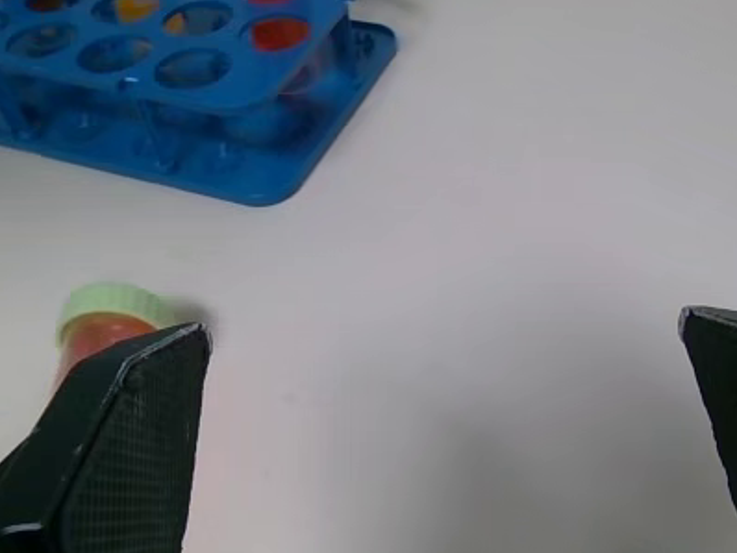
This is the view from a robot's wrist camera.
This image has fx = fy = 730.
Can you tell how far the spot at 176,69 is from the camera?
About 27.8 cm.
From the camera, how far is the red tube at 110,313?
About 21.2 cm.
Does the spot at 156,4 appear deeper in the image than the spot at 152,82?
Yes.
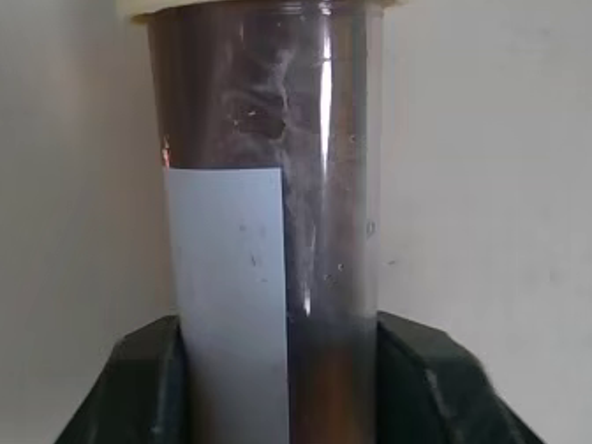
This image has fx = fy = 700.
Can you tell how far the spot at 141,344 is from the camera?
About 8.5 cm.
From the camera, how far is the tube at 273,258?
About 8.2 cm.
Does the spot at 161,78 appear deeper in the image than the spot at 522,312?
No.
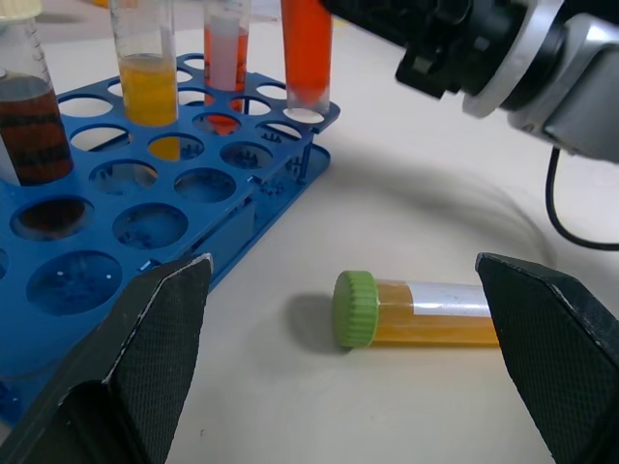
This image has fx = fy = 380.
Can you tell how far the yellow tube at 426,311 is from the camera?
About 17.6 cm.
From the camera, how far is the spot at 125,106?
About 21.5 cm.
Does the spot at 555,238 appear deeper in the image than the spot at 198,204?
Yes.
